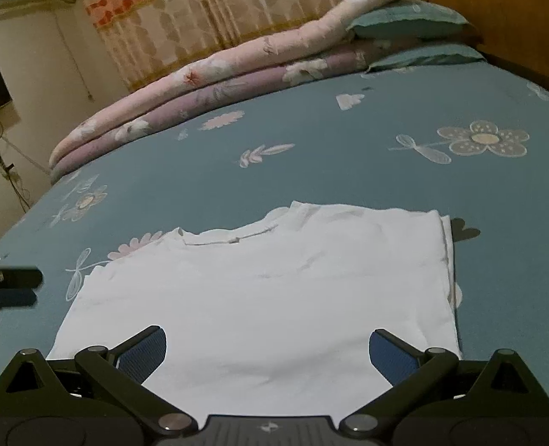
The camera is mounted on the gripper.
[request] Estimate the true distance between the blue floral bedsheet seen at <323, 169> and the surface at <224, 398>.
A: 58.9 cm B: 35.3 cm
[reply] B
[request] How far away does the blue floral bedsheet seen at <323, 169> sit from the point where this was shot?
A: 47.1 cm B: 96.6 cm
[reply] A
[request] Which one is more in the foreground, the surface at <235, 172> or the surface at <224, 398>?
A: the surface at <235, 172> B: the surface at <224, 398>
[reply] B
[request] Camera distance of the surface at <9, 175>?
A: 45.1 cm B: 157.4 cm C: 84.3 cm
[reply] B
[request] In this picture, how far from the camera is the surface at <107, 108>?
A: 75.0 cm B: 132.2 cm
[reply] B
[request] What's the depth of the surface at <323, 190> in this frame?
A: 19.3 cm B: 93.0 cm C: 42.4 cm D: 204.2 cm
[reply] C
